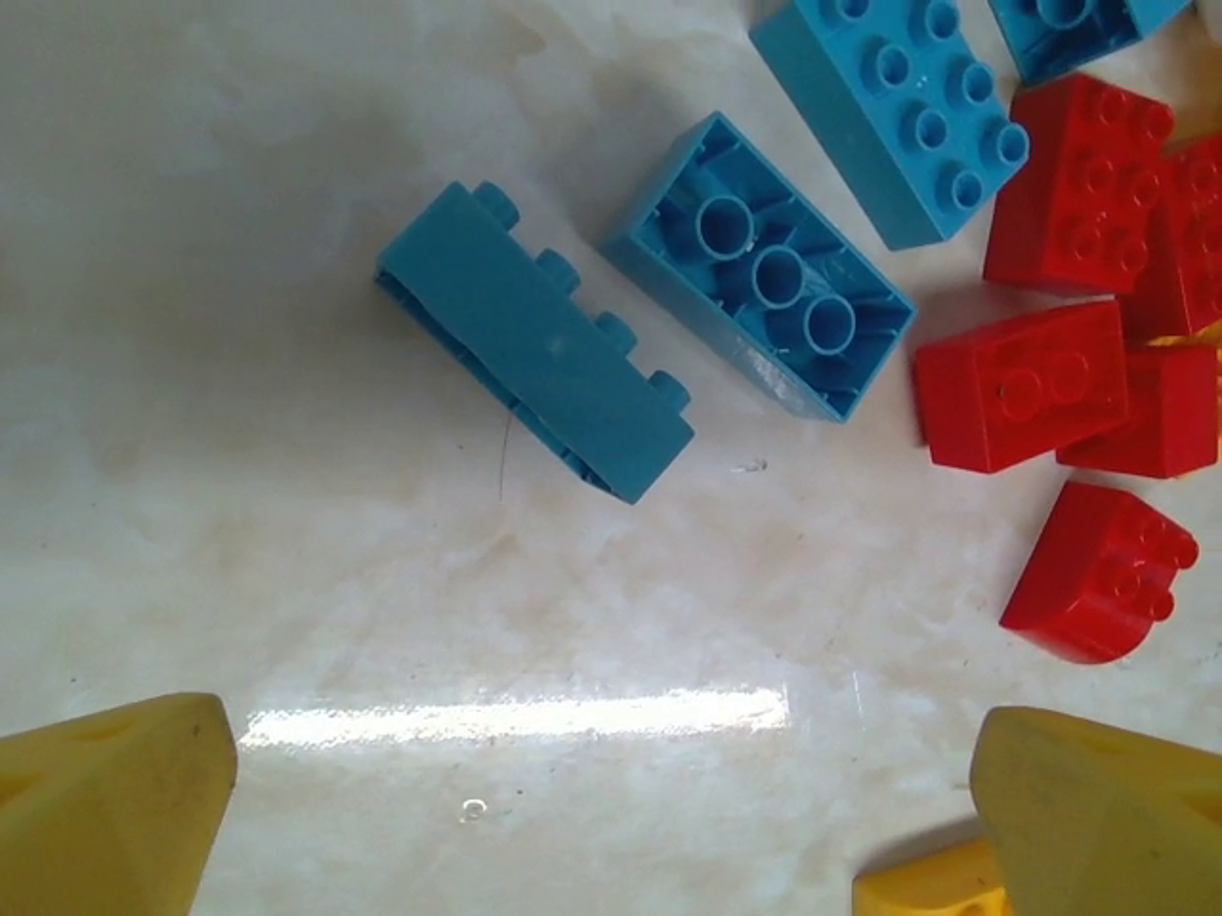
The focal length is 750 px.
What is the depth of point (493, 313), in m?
0.130
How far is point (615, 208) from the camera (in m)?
0.167
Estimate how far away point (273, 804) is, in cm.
16.0
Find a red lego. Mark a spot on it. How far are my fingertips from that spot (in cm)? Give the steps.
Where the fingertips would meet: at (604, 738), depth ≈ 9.4 cm
Red lego: at (1093, 592), depth ≈ 20.3 cm
Forward = object depth - fingertip depth = 20.3 - 9.4 = 10.9 cm
Right of the fingertips ≈ 13.4 cm
Down from the fingertips ≈ 0.1 cm
Distance = √(forward² + right² + down²) = √(10.9² + 13.4² + 0.1²) = 17.3 cm
